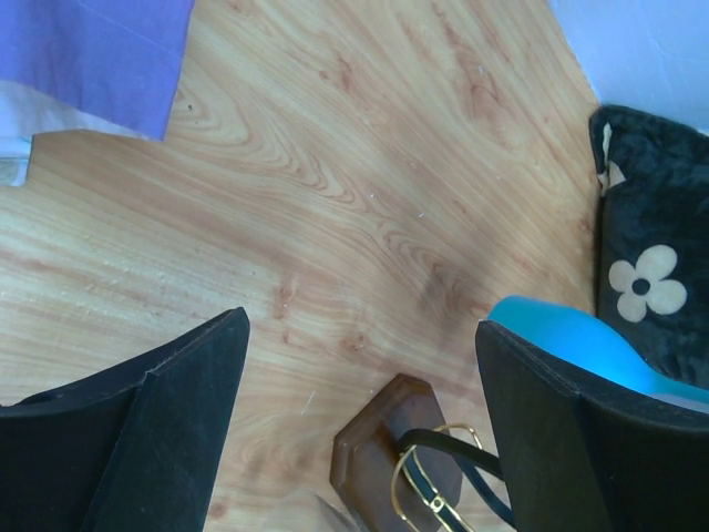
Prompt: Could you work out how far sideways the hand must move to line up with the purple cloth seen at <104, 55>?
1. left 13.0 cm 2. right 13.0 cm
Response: 1.

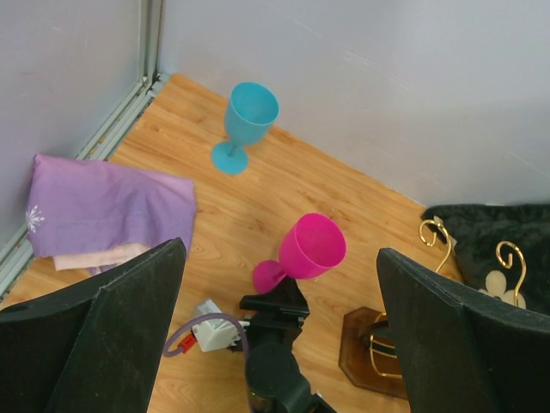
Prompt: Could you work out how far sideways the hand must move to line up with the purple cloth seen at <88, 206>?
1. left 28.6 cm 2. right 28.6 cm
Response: 1.

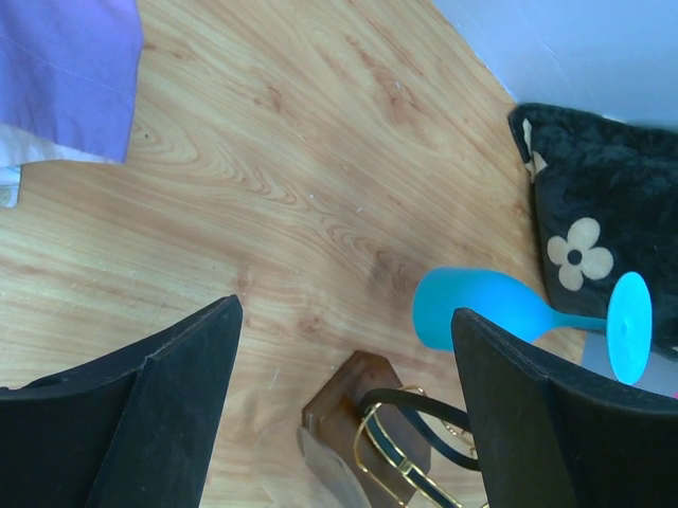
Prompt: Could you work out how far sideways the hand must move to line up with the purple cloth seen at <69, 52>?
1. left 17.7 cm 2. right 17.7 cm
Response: 1.

